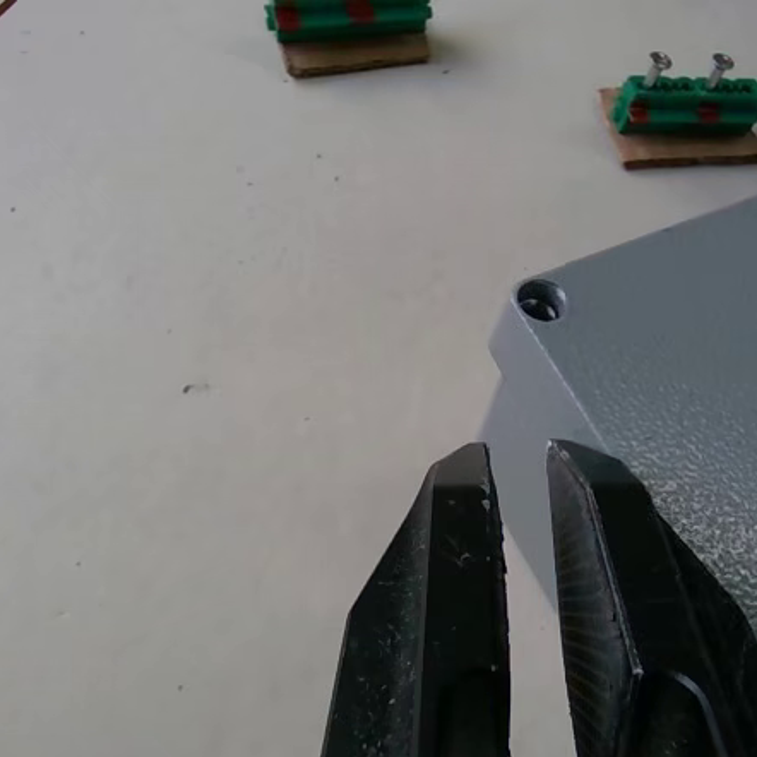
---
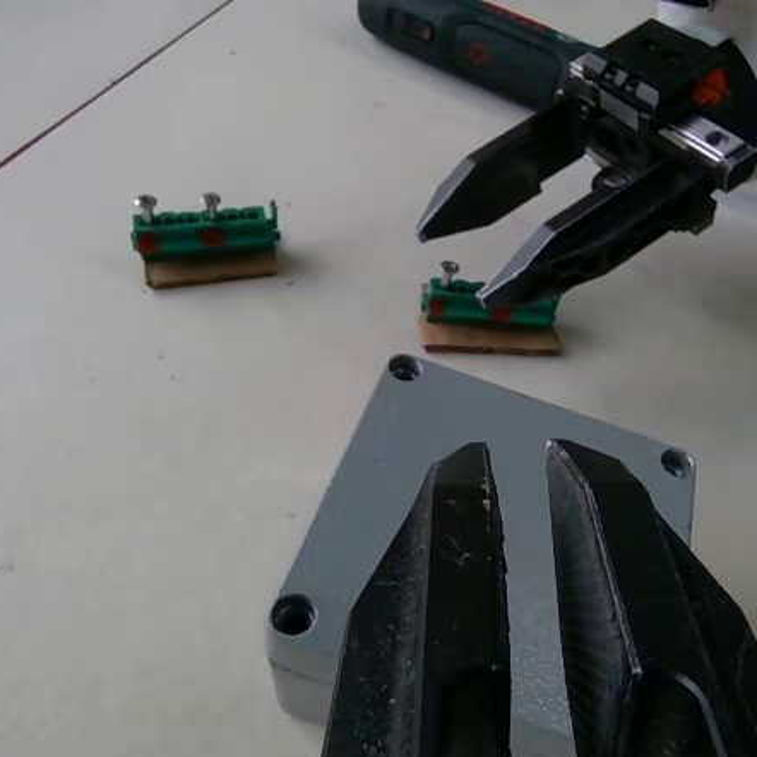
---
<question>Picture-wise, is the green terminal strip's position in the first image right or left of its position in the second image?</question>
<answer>Right</answer>
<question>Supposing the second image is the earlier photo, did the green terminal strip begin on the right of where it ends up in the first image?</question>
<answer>No</answer>
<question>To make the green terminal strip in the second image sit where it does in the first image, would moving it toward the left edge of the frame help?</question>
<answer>No</answer>
